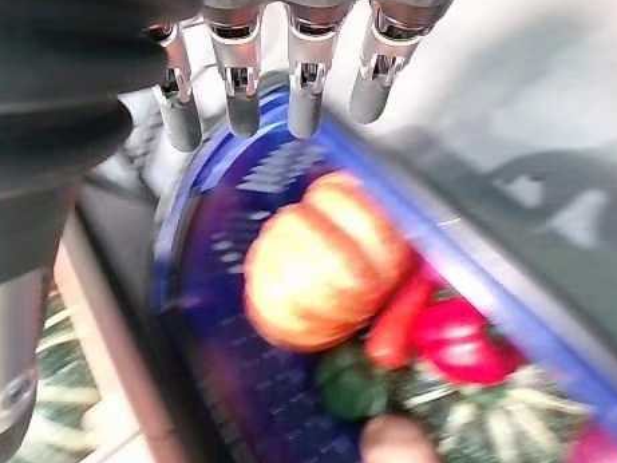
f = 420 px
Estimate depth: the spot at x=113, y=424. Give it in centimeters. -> about 35.9 cm
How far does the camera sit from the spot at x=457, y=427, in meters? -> about 0.463 m
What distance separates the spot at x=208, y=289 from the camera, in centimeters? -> about 50.8 cm
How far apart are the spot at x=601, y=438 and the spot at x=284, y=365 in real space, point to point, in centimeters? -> about 30.6 cm
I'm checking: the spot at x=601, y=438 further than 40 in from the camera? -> no
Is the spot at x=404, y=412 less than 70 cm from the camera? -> yes
